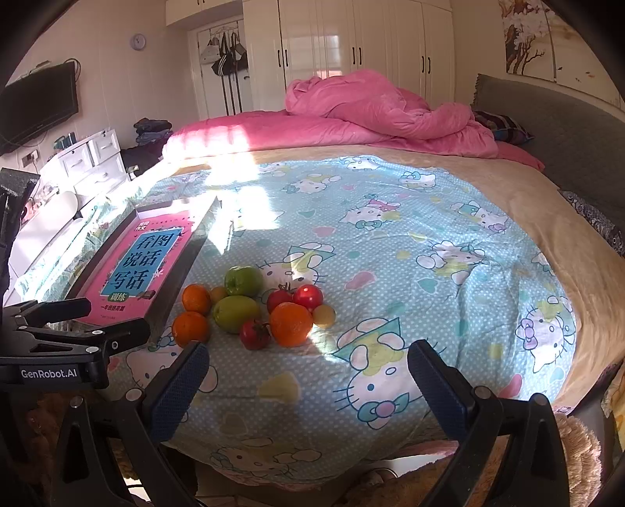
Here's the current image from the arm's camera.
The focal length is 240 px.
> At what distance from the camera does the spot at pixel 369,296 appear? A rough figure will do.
10 inches, roughly.
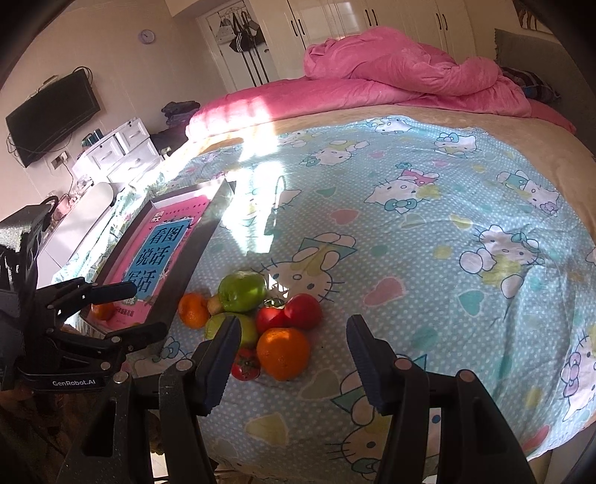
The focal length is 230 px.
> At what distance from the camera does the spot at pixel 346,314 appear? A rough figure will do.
7 inches, roughly.
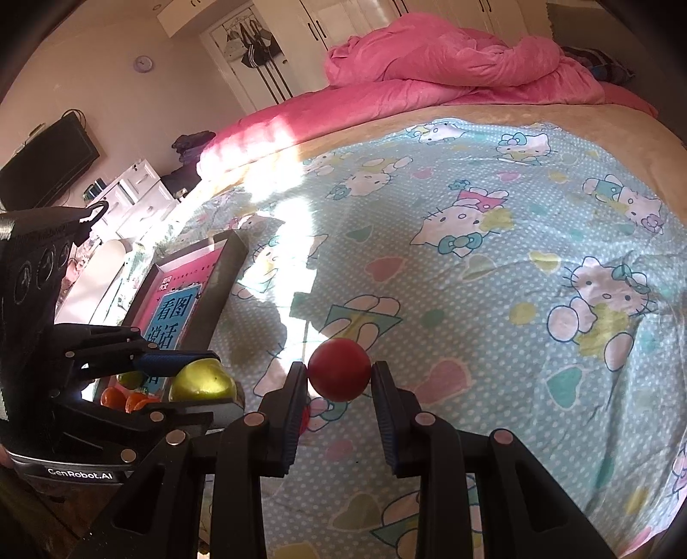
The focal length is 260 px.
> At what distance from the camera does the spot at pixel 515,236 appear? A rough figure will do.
7 inches, roughly.
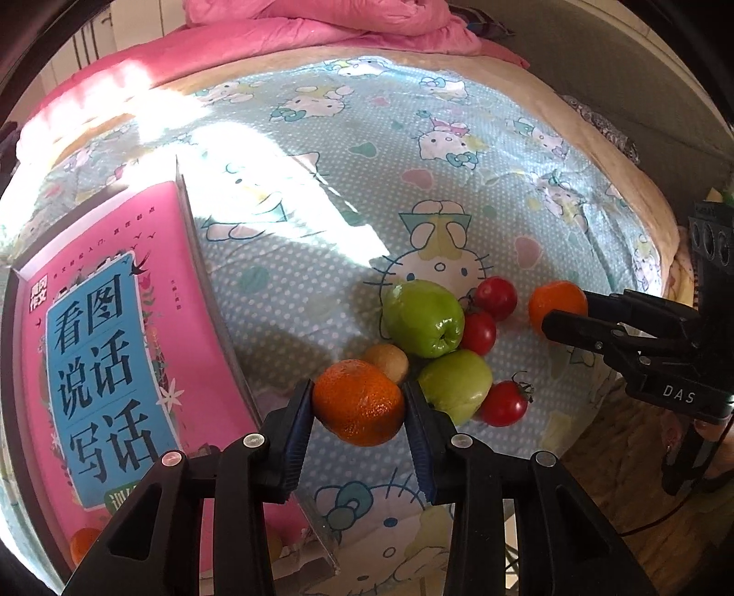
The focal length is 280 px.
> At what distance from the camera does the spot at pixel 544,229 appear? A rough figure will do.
9 inches, roughly.
